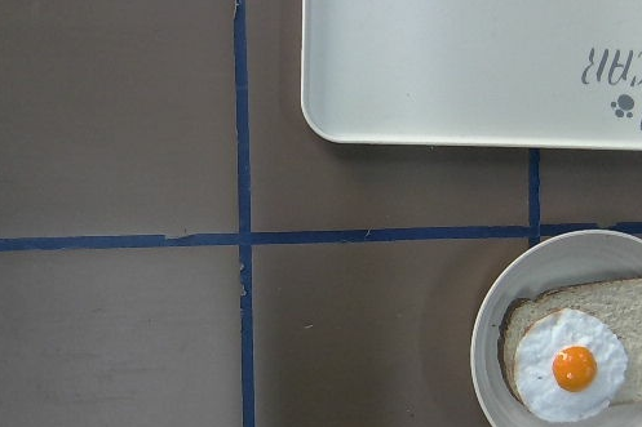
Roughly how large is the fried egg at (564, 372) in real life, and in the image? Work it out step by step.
Actual size ≈ 9.2 cm
Opposite edges: (537, 416), (598, 319)
Size in the image = √((598 − 537)² + (416 − 319)²) = 115 px
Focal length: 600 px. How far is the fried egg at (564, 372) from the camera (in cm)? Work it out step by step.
Distance from the camera = focal length × actual size / size in the image = 600 × 9.2 / 115 = 48.0 cm
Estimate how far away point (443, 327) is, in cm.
49.6
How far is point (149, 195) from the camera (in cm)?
47.8
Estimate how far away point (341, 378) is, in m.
0.49
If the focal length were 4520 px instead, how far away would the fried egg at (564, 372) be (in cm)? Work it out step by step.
Distance from the camera = focal length × actual size / size in the image = 4520 × 9.2 / 115 = 361.6 cm
